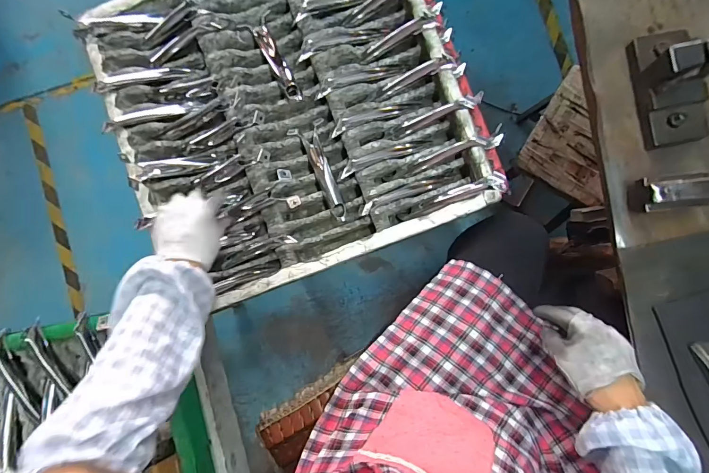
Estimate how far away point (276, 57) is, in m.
0.630
